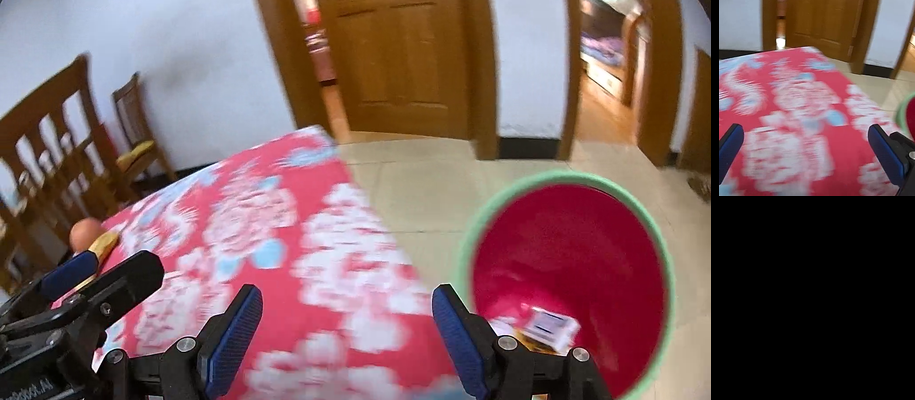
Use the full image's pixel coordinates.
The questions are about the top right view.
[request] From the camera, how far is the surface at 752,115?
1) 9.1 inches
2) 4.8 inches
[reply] 1) 9.1 inches
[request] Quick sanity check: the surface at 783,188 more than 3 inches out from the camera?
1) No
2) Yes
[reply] 2) Yes
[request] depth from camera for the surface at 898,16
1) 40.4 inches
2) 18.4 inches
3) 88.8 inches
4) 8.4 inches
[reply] 1) 40.4 inches
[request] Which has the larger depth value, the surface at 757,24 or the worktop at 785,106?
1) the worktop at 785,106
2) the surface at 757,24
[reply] 2) the surface at 757,24
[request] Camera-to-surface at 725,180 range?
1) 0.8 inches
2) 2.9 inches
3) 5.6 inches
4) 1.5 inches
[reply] 3) 5.6 inches
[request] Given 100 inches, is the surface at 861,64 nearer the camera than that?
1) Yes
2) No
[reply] 1) Yes
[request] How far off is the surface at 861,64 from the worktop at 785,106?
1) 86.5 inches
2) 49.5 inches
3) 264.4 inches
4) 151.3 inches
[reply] 2) 49.5 inches
